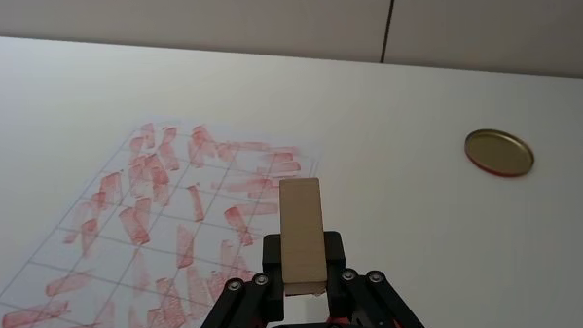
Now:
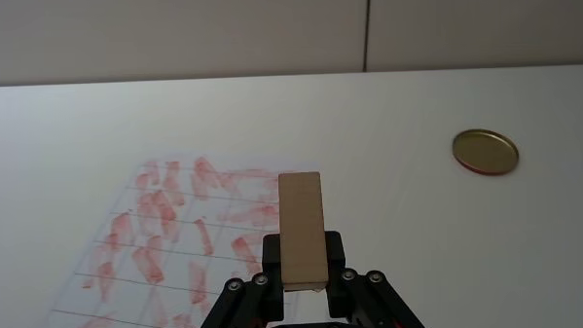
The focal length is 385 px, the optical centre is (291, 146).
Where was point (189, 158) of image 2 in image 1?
[187, 125]
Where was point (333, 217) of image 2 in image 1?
[332, 196]
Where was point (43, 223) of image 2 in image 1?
[31, 173]
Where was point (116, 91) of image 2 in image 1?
[123, 54]
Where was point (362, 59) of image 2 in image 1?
[381, 52]
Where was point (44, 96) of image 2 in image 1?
[48, 51]
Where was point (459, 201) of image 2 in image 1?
[467, 198]
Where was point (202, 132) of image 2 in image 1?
[207, 102]
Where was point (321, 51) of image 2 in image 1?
[338, 35]
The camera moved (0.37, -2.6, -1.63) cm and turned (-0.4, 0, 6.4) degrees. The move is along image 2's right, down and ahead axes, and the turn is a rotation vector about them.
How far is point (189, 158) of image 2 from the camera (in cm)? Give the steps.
Match in image 1: (187, 125)
Lens distortion: small
Without the rotation = (187, 125) rotated by (0.4, 0, -6.4) degrees = (185, 134)
Shift in y = 134 - 158 = -24 px
Pixels from centre = 134 - 146 = -12 px
Depth = (focal length * move down - pixels from centre * move ahead) / shift = (385 * (-2.6) - (-12) * (-1.63)) / (-24) = (-1001 - 19.56) / (-24) = -1020.56 / (-24) = 42.5 cm
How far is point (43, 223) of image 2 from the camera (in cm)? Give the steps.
Match in image 1: (31, 173)
Lens distortion: small
Without the rotation = (31, 173) rotated by (0.4, 0, -6.4) degrees = (36, 199)
Shift in y = 199 - 223 = -24 px
Pixels from centre = 199 - 146 = 53 px
Depth = (focal length * move down - pixels from centre * move ahead) / shift = (385 * (-2.6) - 53 * (-1.63)) / (-24) = (-1001 - (-86.39)) / (-24) = -914.61 / (-24) = 38.1 cm
